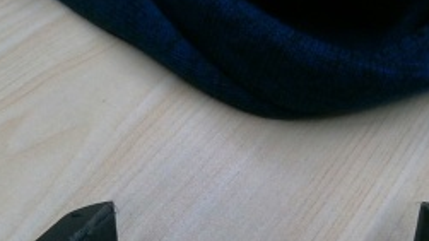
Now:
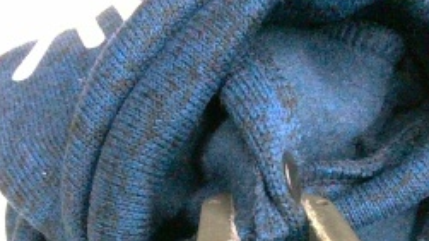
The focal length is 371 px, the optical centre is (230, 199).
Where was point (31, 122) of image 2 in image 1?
out of view
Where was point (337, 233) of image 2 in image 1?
moved
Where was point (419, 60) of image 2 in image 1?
moved
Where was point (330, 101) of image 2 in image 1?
out of view
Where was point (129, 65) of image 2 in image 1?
out of view
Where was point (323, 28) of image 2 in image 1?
out of view
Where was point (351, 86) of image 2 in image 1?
out of view
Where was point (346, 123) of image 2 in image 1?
out of view
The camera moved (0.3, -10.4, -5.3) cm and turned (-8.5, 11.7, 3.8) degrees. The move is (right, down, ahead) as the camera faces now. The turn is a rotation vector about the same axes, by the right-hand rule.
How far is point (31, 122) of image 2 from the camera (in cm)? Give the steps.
Match in image 1: out of view, so can't triangulate
Depth by eye ≈ 10.6 cm
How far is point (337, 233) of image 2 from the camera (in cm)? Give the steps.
Match in image 1: it moved, so can't triangulate
Depth by eye ≈ 8.1 cm
